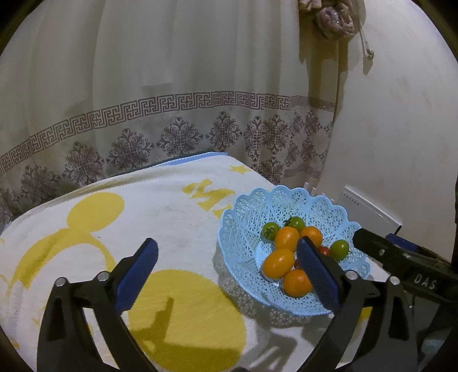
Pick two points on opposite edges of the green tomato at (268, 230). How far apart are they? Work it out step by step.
True size: about 2.7 cm
Endpoints: (265, 238), (273, 222)
Apparent size = sqrt((273 - 265)^2 + (238 - 222)^2) = 18 px
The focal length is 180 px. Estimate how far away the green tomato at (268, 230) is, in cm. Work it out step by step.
Distance = focal length * true size / apparent size = 180 * 2.7 / 18 = 27.0 cm
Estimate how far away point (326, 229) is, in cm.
25.6
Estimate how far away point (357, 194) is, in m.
0.76
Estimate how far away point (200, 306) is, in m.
0.18
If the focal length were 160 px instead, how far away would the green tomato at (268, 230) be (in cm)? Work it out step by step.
Distance = focal length * true size / apparent size = 160 * 2.7 / 18 = 24.0 cm
